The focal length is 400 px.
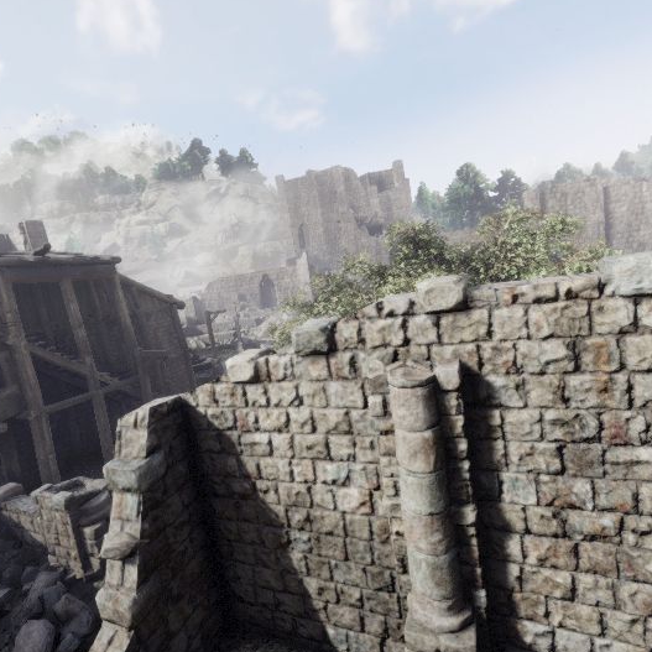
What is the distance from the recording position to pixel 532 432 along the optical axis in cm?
548

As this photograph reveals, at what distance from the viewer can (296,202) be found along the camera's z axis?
208 ft

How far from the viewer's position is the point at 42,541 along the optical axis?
35.8ft

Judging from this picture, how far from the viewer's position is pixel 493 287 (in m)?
5.41

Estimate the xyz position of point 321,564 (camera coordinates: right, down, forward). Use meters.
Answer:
(-0.10, 4.37, 7.30)

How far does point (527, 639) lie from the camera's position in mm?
6066

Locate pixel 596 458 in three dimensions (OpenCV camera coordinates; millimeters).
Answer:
(3514, 1719, 5246)

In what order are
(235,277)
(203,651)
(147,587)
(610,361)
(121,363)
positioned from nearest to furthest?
(610,361) < (147,587) < (203,651) < (121,363) < (235,277)

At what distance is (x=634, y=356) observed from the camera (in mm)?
4880

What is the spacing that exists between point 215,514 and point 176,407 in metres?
2.37

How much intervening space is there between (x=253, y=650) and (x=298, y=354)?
6.23 meters

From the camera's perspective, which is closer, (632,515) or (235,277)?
(632,515)

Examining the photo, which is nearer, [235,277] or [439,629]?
[439,629]

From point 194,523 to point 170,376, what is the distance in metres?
16.0

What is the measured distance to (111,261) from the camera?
17.2 m

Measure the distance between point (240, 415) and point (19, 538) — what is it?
31.4 ft

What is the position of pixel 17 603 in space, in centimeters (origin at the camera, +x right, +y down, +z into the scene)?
(-745, 669, 948)

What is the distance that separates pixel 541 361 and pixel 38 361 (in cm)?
1832

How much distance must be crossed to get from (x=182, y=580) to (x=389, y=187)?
233 ft

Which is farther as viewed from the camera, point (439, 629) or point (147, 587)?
point (147, 587)

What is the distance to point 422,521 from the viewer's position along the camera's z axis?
567 cm

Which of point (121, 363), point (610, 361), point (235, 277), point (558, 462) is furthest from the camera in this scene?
point (235, 277)

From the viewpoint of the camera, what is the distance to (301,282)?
4502 cm
